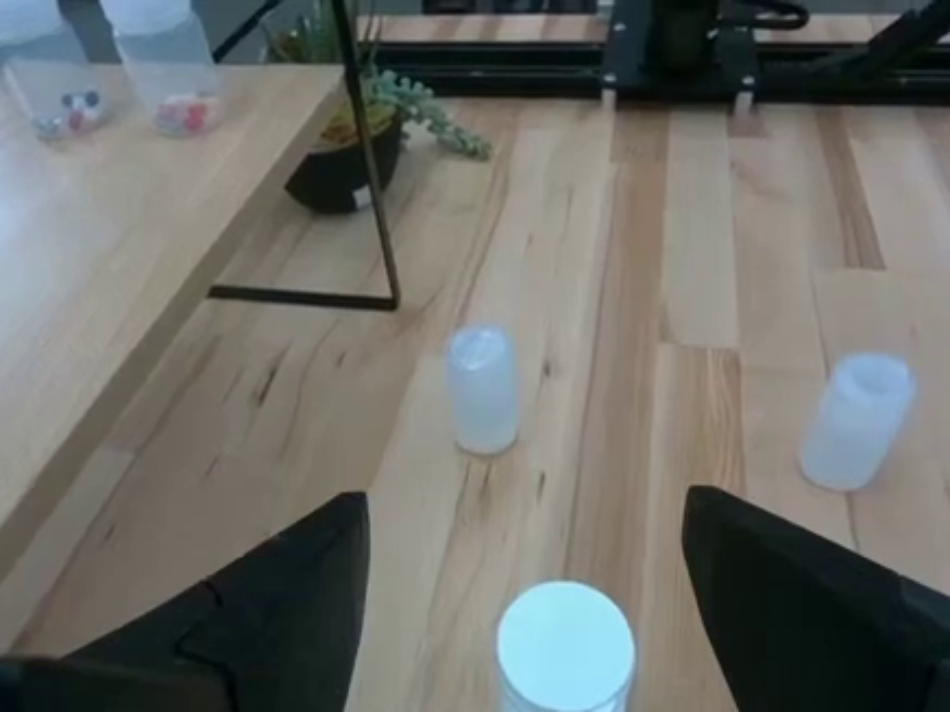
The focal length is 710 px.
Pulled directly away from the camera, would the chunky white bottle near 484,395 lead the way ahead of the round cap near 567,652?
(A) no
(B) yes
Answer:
(B) yes
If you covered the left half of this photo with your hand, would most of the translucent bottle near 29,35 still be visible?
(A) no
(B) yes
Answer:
(A) no
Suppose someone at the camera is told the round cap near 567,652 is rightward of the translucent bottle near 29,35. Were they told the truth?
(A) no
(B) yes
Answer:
(B) yes
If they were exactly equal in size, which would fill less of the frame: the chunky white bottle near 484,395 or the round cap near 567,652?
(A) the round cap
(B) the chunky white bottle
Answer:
(B) the chunky white bottle
